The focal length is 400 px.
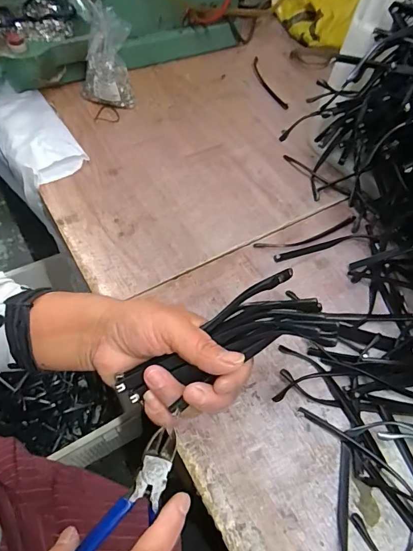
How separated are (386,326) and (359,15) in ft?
1.107

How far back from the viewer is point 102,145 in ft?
1.801

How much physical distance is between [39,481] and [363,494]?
0.306 m

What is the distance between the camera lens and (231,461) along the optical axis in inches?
13.48

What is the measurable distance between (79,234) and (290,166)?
295 millimetres

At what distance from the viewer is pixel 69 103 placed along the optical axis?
0.593 m

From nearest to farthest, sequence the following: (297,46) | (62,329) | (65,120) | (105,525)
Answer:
(105,525) → (62,329) → (65,120) → (297,46)

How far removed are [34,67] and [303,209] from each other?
1.317ft

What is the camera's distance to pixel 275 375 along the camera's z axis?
0.387m

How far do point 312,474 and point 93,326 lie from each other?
22.9cm

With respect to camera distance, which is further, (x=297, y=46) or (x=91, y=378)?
(x=91, y=378)

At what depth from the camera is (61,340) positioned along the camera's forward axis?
11.33 inches

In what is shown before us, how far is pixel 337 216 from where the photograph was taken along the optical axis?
51.0cm

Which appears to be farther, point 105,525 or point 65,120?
point 65,120

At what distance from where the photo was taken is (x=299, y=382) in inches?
14.81

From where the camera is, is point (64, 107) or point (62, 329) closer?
point (62, 329)

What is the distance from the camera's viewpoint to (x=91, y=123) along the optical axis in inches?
22.45

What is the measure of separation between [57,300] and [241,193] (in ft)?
0.971

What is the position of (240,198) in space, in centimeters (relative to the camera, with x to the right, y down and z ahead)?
(4.3, -9.6, 51.4)

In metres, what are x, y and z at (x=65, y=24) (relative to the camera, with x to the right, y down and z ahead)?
(-0.205, -0.361, 0.593)

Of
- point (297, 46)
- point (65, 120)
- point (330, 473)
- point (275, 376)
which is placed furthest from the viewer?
point (297, 46)

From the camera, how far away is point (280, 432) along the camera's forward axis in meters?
0.359

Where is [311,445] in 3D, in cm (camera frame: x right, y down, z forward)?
(9.5, 15.5, 35.5)
